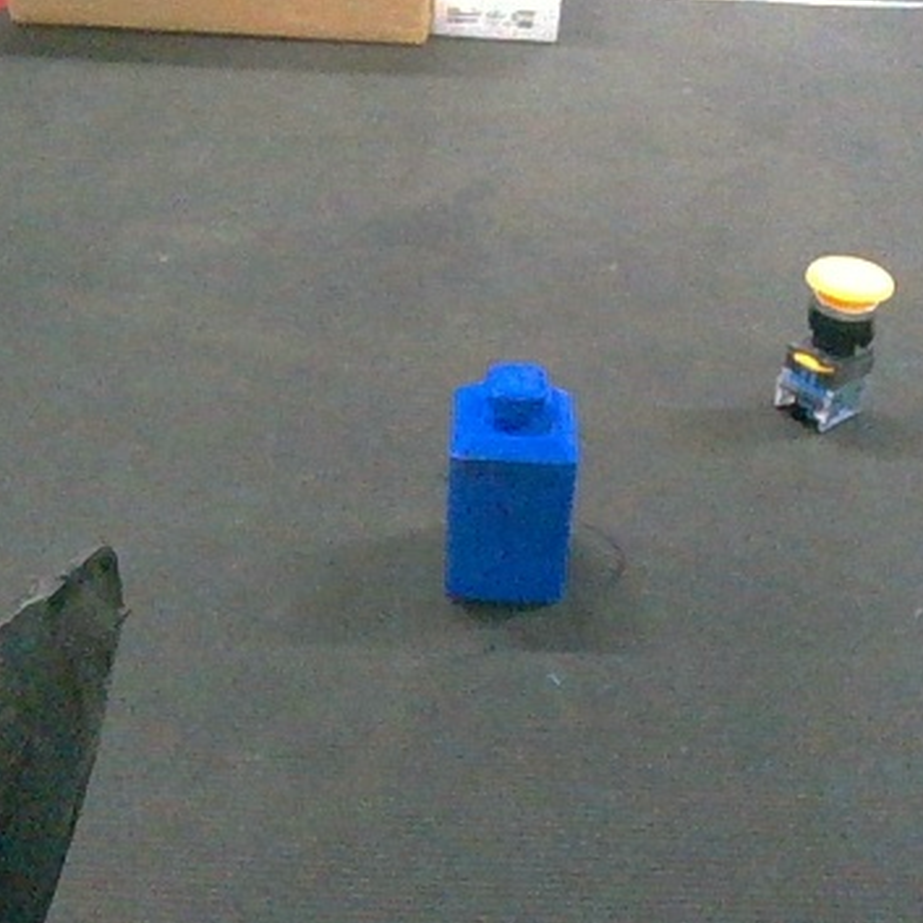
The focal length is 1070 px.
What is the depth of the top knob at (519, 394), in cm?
38.9
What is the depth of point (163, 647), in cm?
39.1
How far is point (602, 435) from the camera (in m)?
0.52
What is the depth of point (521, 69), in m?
1.09
